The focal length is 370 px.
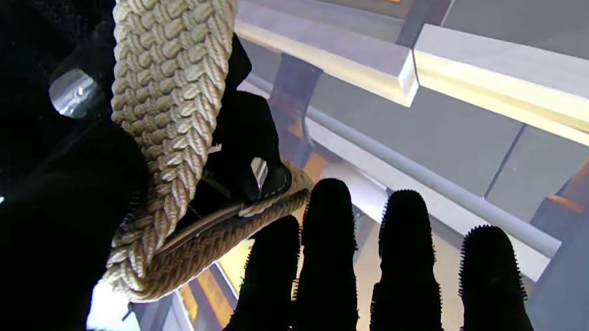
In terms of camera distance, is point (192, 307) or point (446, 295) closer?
point (446, 295)

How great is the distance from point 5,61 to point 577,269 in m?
0.410

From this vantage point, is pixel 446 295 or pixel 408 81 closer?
pixel 446 295

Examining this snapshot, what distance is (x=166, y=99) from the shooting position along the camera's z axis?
97 mm

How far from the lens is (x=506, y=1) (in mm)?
376

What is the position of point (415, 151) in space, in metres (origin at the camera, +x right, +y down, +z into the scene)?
(0.149, -0.016, 0.438)

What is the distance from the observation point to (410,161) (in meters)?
0.443

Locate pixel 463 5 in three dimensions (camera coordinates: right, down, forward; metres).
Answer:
(0.195, -0.183, 0.412)

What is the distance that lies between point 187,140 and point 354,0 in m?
0.514

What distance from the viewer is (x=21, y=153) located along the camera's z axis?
15.1 cm

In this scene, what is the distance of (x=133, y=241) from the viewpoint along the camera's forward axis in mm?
101

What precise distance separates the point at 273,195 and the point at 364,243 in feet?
1.213

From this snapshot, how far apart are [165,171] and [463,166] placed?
36.5 cm

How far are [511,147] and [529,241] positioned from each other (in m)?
0.095

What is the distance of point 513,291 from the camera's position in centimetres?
10.3

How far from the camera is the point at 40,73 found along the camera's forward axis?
5.61 inches

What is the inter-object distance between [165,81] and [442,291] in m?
0.395

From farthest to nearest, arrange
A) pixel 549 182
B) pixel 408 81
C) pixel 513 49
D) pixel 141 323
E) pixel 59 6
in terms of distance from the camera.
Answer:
pixel 141 323, pixel 408 81, pixel 513 49, pixel 549 182, pixel 59 6

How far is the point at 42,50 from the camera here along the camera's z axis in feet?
0.459

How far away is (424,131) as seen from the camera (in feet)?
1.419

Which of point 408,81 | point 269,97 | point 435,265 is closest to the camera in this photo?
point 435,265

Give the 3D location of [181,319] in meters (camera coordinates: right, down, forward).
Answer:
(-0.286, 0.391, 0.934)

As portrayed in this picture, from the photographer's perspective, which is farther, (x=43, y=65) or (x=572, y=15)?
(x=572, y=15)
